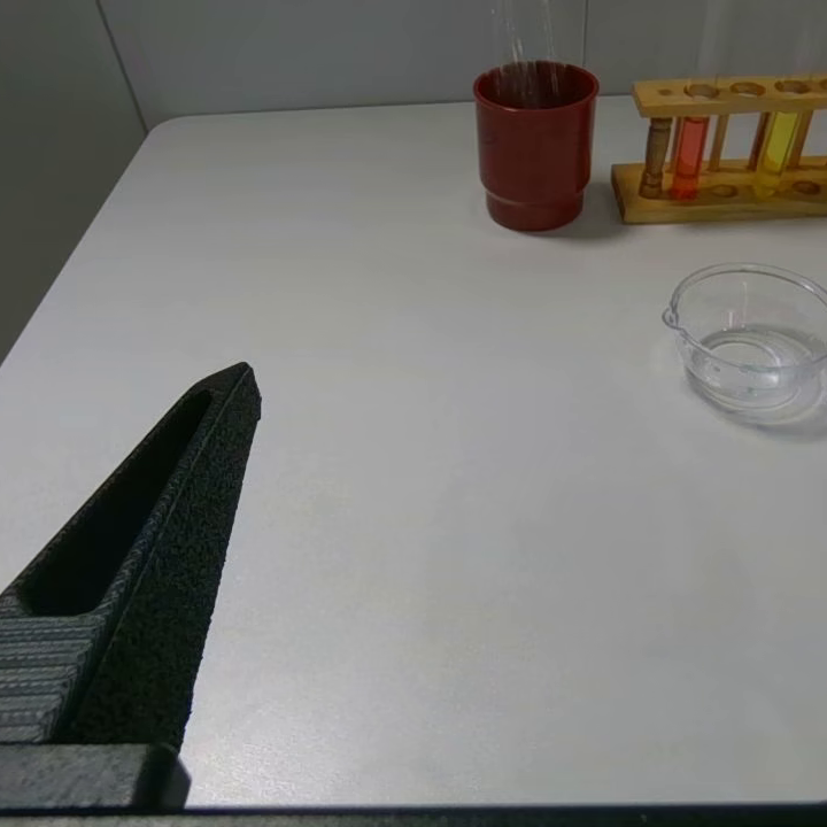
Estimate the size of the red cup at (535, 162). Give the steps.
Actual size ≈ 11.3 cm
Edge pixels: (535, 61), (535, 230)
Size in the image = 230 − 61 = 169 px
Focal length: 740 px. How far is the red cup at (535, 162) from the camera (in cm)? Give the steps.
Distance = focal length × actual size ÷ size in the image = 740 × 11.3 ÷ 169 = 49.5 cm
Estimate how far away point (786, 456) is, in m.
0.362
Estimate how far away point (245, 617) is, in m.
0.316
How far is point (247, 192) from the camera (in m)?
0.569
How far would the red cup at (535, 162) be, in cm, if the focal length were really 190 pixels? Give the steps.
Distance = focal length × actual size ÷ size in the image = 190 × 11.3 ÷ 169 = 12.7 cm
